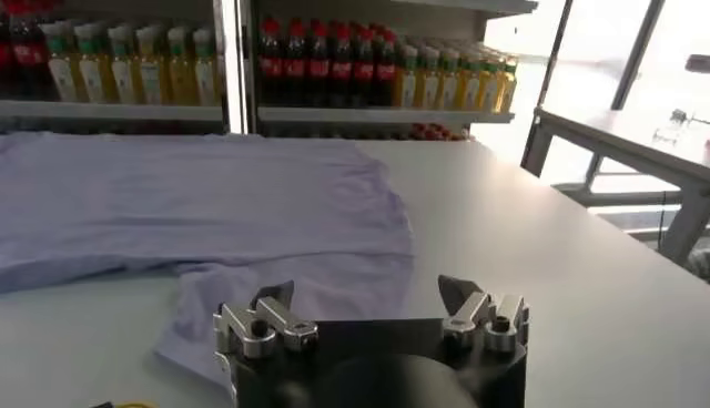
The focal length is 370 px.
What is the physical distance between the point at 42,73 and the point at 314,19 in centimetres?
81.3

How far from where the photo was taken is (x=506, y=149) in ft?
6.355

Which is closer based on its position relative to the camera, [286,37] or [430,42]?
[286,37]

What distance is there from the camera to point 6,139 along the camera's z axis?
538 millimetres

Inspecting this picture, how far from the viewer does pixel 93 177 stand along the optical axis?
1.512ft

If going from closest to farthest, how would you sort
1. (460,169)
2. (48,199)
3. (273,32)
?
(48,199)
(460,169)
(273,32)

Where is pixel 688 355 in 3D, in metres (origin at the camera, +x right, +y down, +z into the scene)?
(0.250, 0.111, 0.277)

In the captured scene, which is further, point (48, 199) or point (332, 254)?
point (48, 199)

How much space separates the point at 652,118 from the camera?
1120 millimetres

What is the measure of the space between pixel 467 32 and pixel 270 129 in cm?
89.1

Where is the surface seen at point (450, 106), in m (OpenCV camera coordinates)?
(0.311, -0.345, 1.247)

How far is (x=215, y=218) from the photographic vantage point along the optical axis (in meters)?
0.396

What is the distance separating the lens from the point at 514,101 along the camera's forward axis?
128.3 cm

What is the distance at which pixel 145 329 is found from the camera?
25.8 centimetres

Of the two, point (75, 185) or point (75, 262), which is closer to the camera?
point (75, 262)

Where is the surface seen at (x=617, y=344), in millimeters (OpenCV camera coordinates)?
(199, 105, 282)

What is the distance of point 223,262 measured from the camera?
326mm

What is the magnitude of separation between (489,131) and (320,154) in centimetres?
146.3

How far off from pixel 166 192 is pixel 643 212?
284.0 centimetres

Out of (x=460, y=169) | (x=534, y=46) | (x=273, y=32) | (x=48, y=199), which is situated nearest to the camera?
(x=48, y=199)

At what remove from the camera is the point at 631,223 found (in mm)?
2211

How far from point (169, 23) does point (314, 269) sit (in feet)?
4.146

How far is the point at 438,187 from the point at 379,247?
193mm
